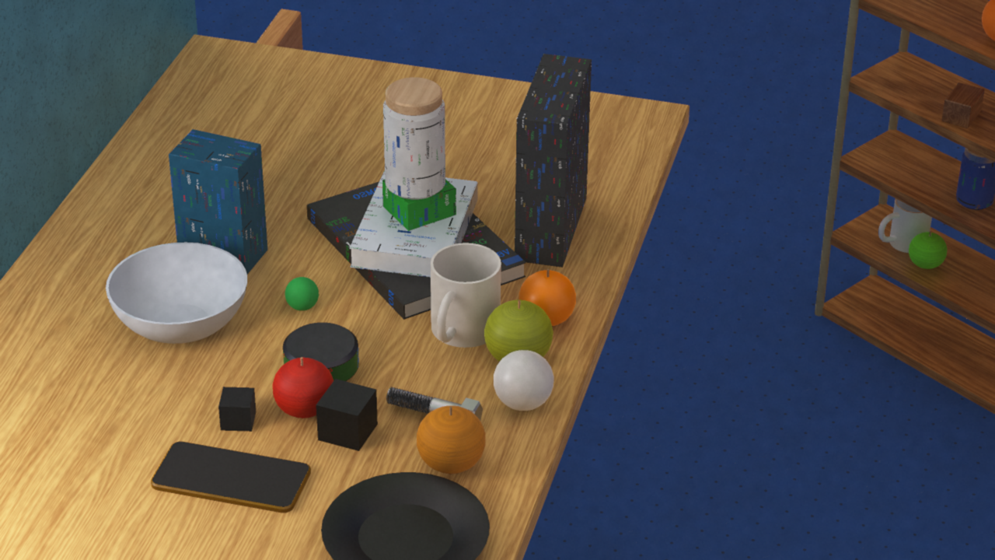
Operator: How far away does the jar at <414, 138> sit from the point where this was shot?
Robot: Approximately 251 cm
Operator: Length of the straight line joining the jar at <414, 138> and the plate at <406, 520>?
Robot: Approximately 50 cm
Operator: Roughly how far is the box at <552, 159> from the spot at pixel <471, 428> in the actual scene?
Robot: Approximately 40 cm
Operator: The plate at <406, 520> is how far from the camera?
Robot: Approximately 223 cm
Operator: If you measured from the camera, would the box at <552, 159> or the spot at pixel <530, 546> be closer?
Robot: The box at <552, 159>
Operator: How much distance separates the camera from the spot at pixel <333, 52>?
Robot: Approximately 461 cm
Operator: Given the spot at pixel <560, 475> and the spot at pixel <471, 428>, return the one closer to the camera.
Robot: The spot at pixel <471, 428>
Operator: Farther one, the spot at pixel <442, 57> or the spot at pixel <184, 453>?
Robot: The spot at pixel <442, 57>
